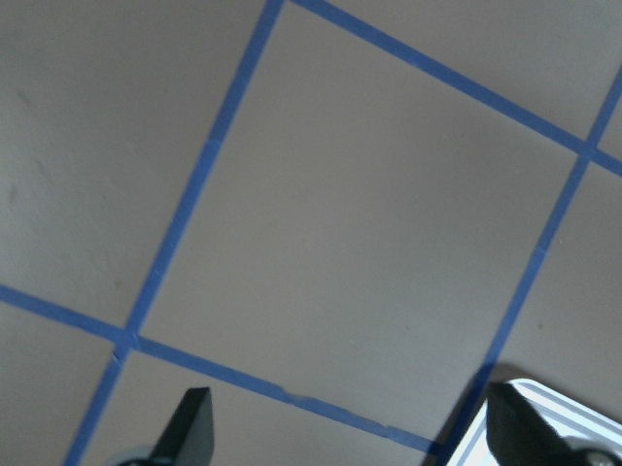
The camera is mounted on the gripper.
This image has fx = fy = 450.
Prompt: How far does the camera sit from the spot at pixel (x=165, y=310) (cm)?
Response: I'd estimate 28.8 centimetres.

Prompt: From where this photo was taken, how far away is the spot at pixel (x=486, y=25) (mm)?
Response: I'd estimate 296 millimetres.

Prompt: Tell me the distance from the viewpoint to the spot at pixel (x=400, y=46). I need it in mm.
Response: Roughly 289 millimetres from the viewpoint.

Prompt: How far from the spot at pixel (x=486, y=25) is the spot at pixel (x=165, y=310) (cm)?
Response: Roughly 27.8 centimetres in a straight line.

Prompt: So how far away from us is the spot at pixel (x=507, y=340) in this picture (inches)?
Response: Roughly 12.8 inches from the viewpoint.

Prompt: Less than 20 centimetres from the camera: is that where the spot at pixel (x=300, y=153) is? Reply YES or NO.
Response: NO

